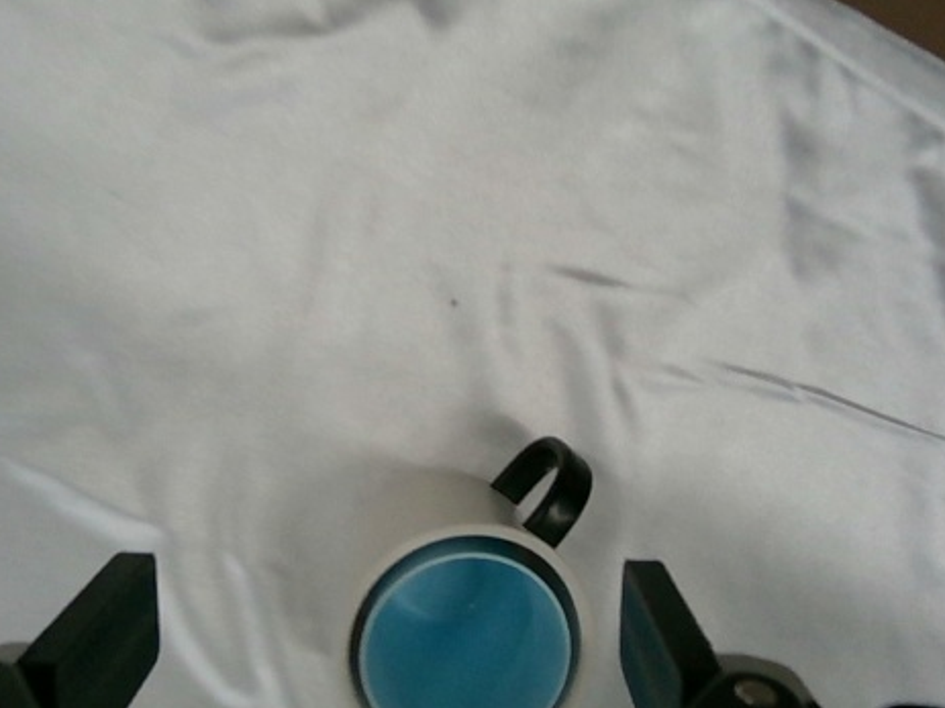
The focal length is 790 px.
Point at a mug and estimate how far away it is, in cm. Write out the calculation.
Pixel: (478, 700)
Edges: (351, 597), (582, 604)
Span in pixels = sqrt((582 - 351)^2 + (604 - 597)^2) = 231 px
True span ≈ 8.3 cm
Depth = focal length * true span / span in pixels = 790 * 8.3 / 231 = 28.4 cm
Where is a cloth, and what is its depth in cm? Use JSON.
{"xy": [252, 149], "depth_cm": 34.6}
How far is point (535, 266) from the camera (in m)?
0.36
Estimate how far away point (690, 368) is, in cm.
37.6
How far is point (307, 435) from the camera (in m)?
0.36
